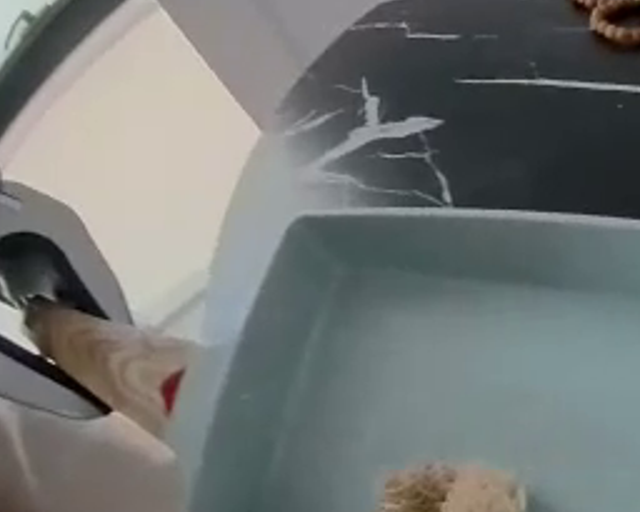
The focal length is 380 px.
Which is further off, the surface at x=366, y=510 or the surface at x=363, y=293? The surface at x=363, y=293
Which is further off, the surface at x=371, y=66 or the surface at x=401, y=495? The surface at x=371, y=66
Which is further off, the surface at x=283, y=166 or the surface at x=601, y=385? The surface at x=283, y=166
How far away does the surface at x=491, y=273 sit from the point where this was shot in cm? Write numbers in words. Thirteen centimetres
